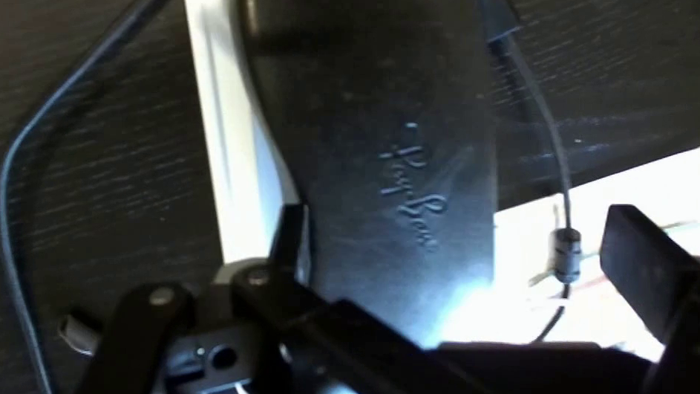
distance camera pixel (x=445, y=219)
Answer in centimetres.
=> Looks like 17.9 centimetres.
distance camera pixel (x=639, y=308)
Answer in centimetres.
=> Looks like 14.2 centimetres.
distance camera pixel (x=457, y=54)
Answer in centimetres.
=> Looks like 16.2 centimetres.
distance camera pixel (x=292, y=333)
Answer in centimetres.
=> Looks like 9.5 centimetres.
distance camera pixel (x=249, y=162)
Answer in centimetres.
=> Looks like 21.8 centimetres.
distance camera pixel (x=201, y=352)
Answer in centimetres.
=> Looks like 11.2 centimetres.
